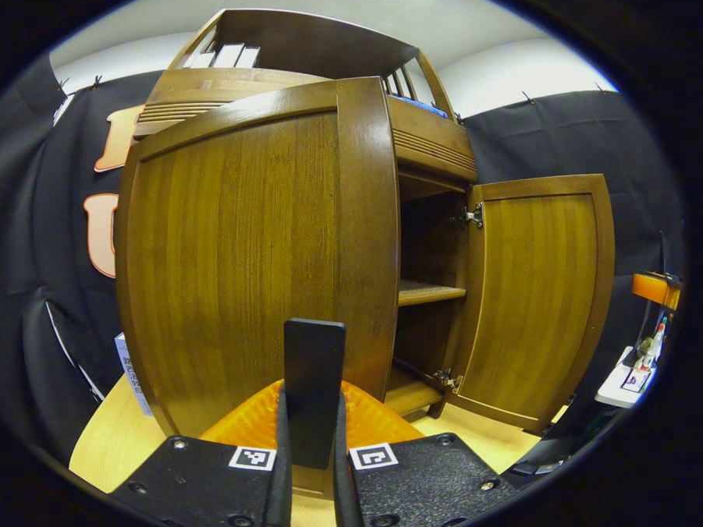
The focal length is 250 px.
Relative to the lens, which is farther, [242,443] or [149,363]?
[149,363]

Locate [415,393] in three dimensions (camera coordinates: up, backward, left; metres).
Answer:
(-0.322, -0.473, -0.154)

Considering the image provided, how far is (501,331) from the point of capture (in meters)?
0.371

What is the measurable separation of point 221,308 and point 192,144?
17.2cm

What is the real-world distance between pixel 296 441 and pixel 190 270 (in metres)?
0.174

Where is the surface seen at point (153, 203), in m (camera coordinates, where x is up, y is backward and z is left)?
(0.068, -0.178, 0.188)

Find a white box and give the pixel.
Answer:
(128, 360)

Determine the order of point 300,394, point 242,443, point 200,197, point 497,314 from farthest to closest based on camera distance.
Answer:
point 497,314 → point 200,197 → point 300,394 → point 242,443

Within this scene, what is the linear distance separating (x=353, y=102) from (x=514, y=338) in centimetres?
44.0

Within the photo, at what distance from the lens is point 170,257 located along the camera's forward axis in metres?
0.183

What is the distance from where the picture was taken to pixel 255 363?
0.174 meters

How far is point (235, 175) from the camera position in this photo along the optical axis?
0.558ft

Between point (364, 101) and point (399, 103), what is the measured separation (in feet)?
0.678

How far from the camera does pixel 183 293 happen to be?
0.184 meters

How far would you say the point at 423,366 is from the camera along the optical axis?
53.1cm

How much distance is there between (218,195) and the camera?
17.3 centimetres

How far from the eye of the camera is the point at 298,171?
6.51 inches

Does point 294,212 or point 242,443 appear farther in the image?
point 294,212
